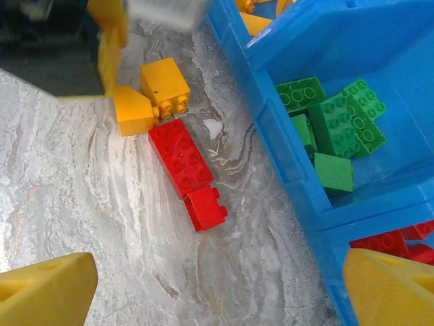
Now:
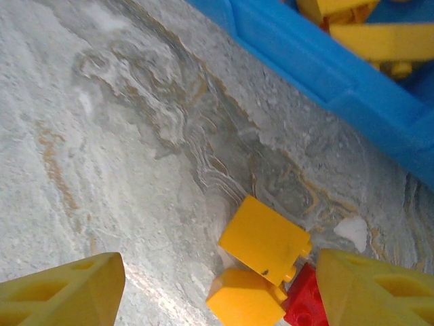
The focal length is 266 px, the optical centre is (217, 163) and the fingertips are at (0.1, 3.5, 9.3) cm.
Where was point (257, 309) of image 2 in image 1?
[139, 106]
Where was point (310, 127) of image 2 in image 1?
[221, 70]
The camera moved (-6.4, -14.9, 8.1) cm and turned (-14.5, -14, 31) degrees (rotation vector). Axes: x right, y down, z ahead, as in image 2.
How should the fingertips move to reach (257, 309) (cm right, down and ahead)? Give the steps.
In image 1: (139, 106)
Lens distortion: small
Without the rotation = (139, 106) rotated by (14.5, 14, -31) degrees = (164, 72)
Disparity in y = 72 - 309 = -237 px
Pixels from centre = 72 - 163 = -91 px
Depth = (focal length · move down - pixels from centre · move ahead) / disparity = (266 · (-14.9) - (-91) · 8.1) / (-237) = (-3963.4 - (-737.1)) / (-237) = -3226.3 / (-237) = 13.6 cm
Right of the camera = (x - centre x) · depth / focal length = (257 - 217) · 13.6 / 266 = 2.0 cm
Down from the camera = (y - centre y) · depth / focal length = (309 - 163) · 13.6 / 266 = 7.5 cm
Offset = (right, down, depth) - fingertips = (2.0, 7.5, 13.6) - (0.1, 3.5, 9.3) = (1.9, 4.0, 4.3) cm
Would closing now pinch that exact spot? no
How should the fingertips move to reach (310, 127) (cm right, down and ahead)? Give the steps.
In image 1: (221, 70)
Lens distortion: small
Without the rotation = (221, 70) rotated by (14.5, 14, -31) degrees = (213, -18)
Disparity in y = -18 - 127 = -145 px
Pixels from centre = -18 - 163 = -181 px
Depth = (focal length · move down - pixels from centre · move ahead) / disparity = (266 · (-14.9) - (-181) · 8.1) / (-145) = (-3963.4 - (-1466.1)) / (-145) = -2497.3 / (-145) = 17.2 cm
Right of the camera = (x - centre x) · depth / focal length = (310 - 217) · 17.2 / 266 = 6.0 cm
Down from the camera = (y - centre y) · depth / focal length = (127 - 163) · 17.2 / 266 = -2.3 cm
Offset = (right, down, depth) - fingertips = (6.0, -2.3, 17.2) - (0.1, 3.5, 9.3) = (5.9, -5.8, 7.9) cm
Would closing now pinch that exact spot? no
